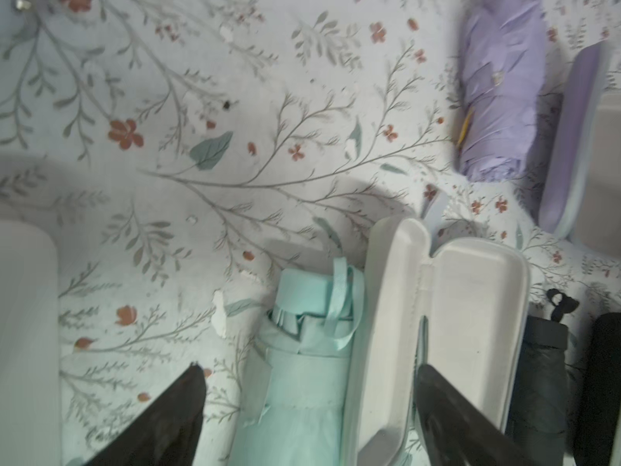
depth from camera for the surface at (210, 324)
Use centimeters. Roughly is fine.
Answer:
17 cm
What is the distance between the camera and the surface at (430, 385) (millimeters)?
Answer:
83 mm
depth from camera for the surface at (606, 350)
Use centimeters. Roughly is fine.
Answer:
27 cm
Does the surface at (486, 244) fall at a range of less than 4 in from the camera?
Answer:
no
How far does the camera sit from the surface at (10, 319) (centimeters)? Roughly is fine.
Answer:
14 cm
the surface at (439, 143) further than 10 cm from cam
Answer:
yes
